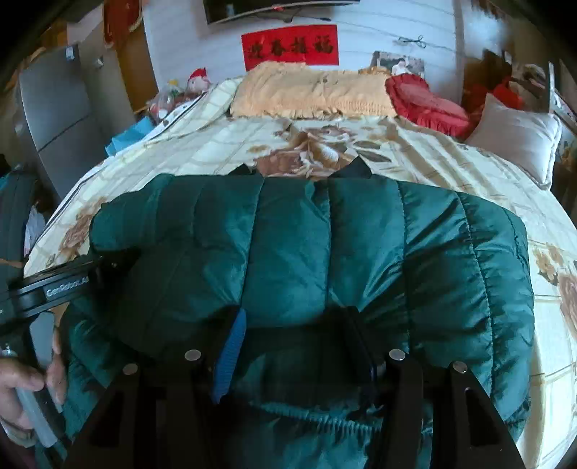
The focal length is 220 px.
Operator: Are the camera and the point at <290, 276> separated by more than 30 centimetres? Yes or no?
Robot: No
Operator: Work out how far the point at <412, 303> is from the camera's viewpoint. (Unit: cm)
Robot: 11.0 centimetres
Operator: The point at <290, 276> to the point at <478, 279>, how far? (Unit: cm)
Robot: 11.8 centimetres
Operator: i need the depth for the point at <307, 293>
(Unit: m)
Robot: 0.120 metres
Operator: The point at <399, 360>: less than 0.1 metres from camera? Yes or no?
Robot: Yes
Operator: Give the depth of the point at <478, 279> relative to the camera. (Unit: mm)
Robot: 100 millimetres
